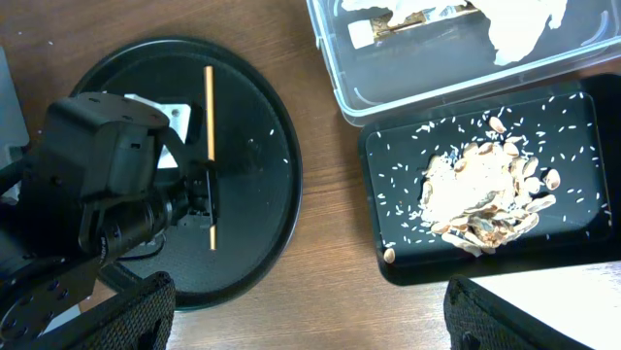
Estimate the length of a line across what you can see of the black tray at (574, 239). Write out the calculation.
Physical size ~ 19.5 cm
Opposite edges: (487, 98), (508, 272)
Size in the image = sqrt((508 - 487)**2 + (272 - 98)**2) = 175 px
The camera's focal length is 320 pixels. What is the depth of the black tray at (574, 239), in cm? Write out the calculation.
Distance from the camera = focal length * physical size / size in the image = 320 * 19.5 / 175 = 35.7 cm
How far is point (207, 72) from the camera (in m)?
0.413
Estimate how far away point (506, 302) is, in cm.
7.3
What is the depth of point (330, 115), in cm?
39.3
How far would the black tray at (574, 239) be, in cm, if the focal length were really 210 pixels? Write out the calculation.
Distance from the camera = focal length * physical size / size in the image = 210 * 19.5 / 175 = 23.4 cm
